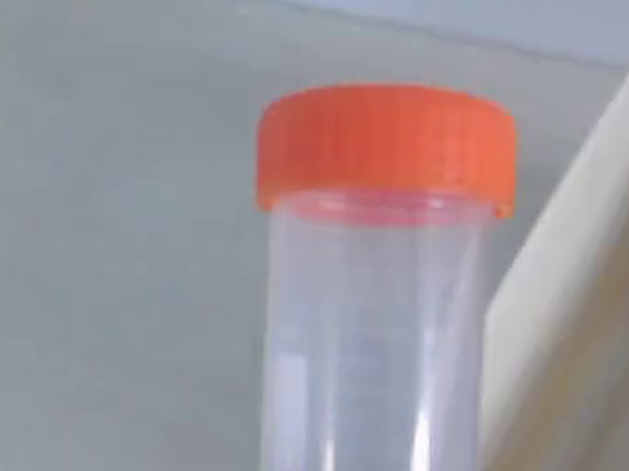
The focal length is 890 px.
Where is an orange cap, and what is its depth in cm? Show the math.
Pixel: (421, 138)
Opposite edges: (257, 145), (515, 153)
Size in the image = sqrt((515 - 257)^2 + (153 - 145)^2) = 258 px
Actual size ≈ 3.1 cm
Distance from the camera = focal length * actual size / size in the image = 890 * 3.1 / 258 = 10.7 cm
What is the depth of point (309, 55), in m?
0.539
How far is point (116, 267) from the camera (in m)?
0.498
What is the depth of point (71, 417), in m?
0.461
